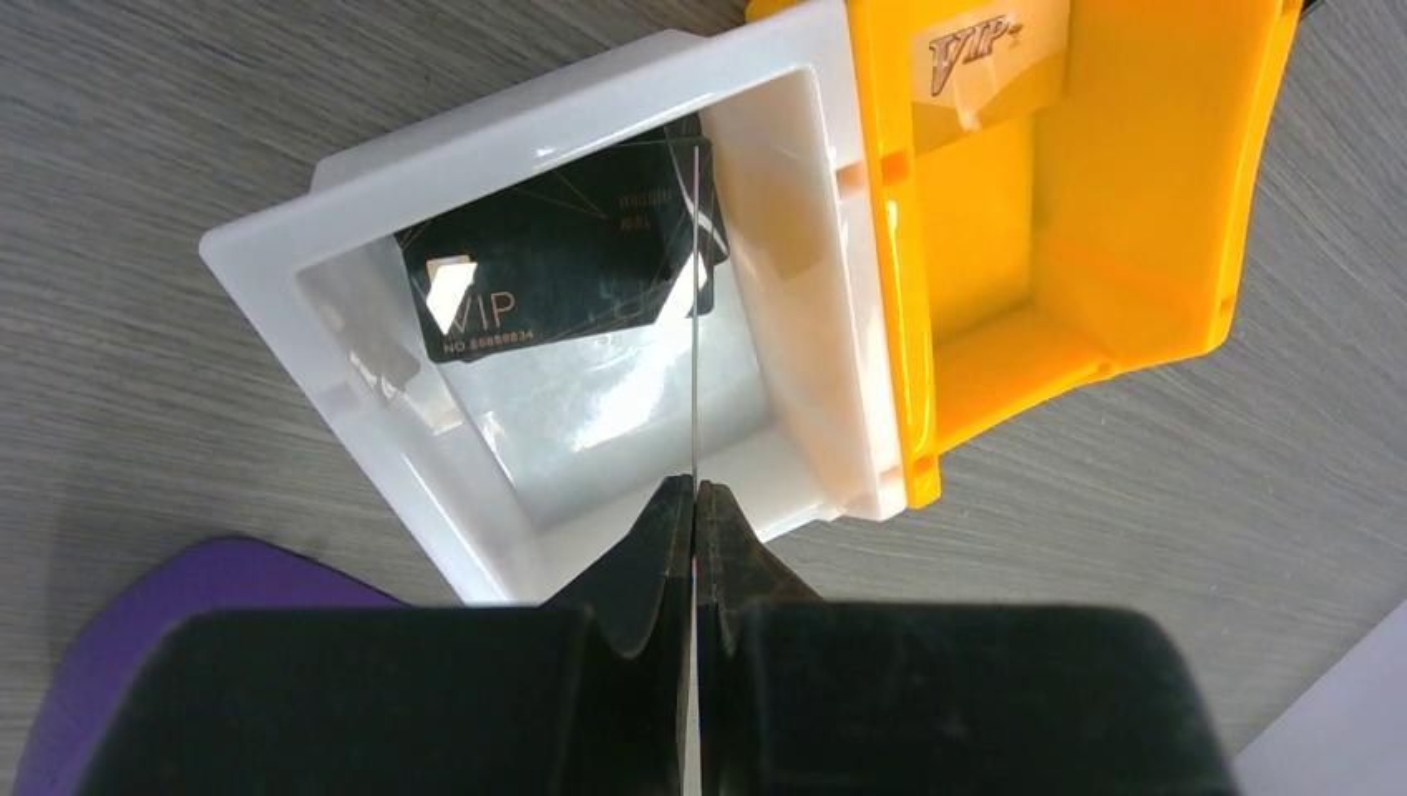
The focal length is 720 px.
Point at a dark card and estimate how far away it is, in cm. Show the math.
Position in the image: (550, 264)
Edge pixels: (413, 295), (717, 210)
Size in the image = √((717 − 413)² + (295 − 210)²) = 316 px
Real size ≈ 8.7 cm
Depth = focal length × real size / size in the image = 720 × 8.7 / 316 = 19.8 cm
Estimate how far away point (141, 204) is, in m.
0.17
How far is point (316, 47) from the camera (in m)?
0.17
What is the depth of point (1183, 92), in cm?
19.5
